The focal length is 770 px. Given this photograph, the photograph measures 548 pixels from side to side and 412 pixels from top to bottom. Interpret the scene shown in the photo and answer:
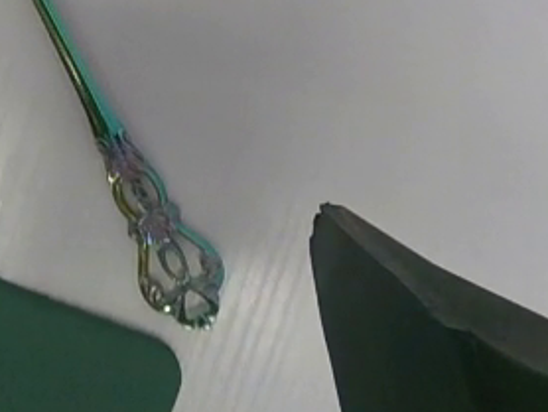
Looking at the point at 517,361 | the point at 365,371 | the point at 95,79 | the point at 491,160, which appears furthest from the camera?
the point at 491,160

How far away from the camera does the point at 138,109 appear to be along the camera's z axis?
226 millimetres

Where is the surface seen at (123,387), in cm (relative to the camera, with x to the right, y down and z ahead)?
(-4.7, 5.5, 23.7)

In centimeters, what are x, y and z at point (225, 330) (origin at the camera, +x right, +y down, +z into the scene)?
(-1.5, 3.8, 24.1)

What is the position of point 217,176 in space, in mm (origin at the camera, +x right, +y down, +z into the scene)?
(-17, -9, 233)

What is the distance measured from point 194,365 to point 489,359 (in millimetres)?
169

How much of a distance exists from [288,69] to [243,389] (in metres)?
0.10

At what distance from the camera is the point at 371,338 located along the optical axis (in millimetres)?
120

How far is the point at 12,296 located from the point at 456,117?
0.476 ft

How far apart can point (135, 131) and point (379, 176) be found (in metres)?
0.08

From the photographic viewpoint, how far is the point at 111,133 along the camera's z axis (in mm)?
224

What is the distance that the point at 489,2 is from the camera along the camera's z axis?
0.786 ft

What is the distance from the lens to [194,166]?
231 millimetres

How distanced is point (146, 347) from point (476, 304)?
15.3cm

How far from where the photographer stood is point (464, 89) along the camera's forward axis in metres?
0.24

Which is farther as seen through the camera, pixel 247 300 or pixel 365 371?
pixel 247 300

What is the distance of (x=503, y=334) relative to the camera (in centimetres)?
9.1

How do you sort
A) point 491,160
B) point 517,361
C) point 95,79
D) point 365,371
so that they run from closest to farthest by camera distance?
point 517,361, point 365,371, point 95,79, point 491,160

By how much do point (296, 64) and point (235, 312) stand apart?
3.07 inches

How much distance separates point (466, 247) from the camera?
0.820ft

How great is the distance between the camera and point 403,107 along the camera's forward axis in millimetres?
240

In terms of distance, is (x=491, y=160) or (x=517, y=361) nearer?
(x=517, y=361)

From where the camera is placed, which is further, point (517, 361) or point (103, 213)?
point (103, 213)
